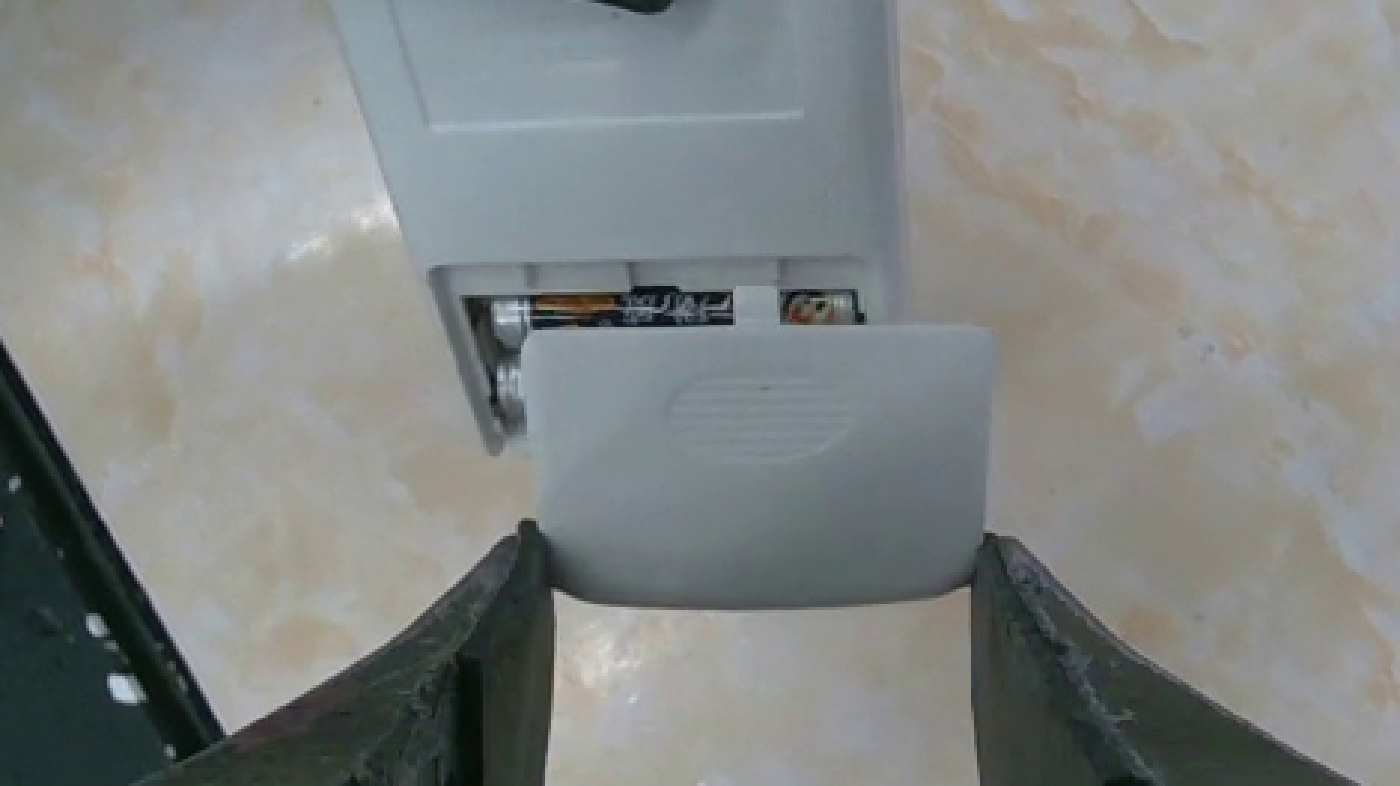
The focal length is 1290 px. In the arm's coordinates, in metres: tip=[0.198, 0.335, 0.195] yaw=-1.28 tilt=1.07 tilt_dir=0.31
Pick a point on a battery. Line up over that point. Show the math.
Battery: at (659, 305)
Spot straight below the gripper: (770, 564)
Gap right in the image ≈ -0.011 m
Gap up in the image ≈ 0.026 m
Image right, in the arm's axes = (cos(yaw), sin(yaw)) = (cos(-1.28), sin(-1.28)) = (0.287, -0.958)
Image up, in the arm's axes = (-sin(yaw), cos(yaw)) = (0.958, 0.287)
Move = gap right × image right + gap up × image up = -0.011 × (0.287, -0.958) + 0.026 × (0.958, 0.287) = (0.022, 0.018) m
Target = tip + move = (0.198, 0.335) + (0.022, 0.018) = (0.220, 0.353) m
Distance to move = √(0.022² + 0.018²) = 0.028 m
Lined up to begin with (within 0.02 m)? 0.028 ≥ 0.02, so no
